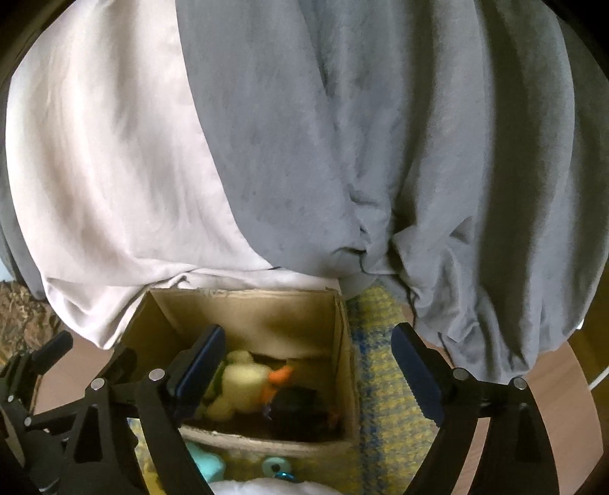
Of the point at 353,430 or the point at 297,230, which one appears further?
the point at 297,230

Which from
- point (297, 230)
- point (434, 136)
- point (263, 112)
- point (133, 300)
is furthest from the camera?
point (133, 300)

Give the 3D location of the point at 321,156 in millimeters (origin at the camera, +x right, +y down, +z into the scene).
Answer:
(13, -103, 215)

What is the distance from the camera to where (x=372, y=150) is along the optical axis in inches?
10.21

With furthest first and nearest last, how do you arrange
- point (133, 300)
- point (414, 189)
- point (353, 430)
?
1. point (133, 300)
2. point (414, 189)
3. point (353, 430)

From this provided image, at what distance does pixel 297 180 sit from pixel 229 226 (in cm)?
17.0

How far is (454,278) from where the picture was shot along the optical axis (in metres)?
0.30

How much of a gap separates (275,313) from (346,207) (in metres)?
0.14

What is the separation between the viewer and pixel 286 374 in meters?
0.27

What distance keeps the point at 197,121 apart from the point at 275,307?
26.9 cm

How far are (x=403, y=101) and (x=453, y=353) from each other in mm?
380

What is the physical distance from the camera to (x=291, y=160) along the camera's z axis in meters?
0.23

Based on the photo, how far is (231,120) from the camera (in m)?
0.22

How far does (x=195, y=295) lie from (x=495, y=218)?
0.43m

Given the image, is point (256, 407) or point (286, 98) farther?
point (256, 407)

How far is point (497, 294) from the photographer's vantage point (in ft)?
0.93

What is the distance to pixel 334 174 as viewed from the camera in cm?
23.2

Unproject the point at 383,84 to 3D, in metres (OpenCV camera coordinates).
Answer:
(0.100, -0.231, 0.232)

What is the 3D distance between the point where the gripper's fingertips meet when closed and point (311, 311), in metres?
0.12

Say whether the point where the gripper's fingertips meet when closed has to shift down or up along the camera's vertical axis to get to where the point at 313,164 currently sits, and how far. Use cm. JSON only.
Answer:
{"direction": "up", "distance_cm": 13.4}

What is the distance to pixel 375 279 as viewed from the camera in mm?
444

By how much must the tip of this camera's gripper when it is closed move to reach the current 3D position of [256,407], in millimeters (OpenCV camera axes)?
(-60, 132, 100)

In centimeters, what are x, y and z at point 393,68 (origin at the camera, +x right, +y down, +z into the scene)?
(11.4, -25.5, 21.8)

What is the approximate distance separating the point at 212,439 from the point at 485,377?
364 mm

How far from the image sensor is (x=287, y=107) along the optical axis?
0.19 m

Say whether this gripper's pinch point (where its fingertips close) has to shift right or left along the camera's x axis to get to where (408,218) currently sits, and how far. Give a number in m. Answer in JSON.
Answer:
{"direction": "right", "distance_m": 0.120}
